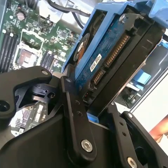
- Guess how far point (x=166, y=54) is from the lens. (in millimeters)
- About 332 millimeters
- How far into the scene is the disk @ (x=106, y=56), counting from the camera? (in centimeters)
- About 10.0 centimeters
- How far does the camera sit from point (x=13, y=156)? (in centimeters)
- About 5.3 centimeters
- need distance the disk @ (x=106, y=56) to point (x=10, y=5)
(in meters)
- About 0.396 meters
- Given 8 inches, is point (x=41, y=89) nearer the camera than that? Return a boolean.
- True
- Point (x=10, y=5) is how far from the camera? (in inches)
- About 14.4 inches
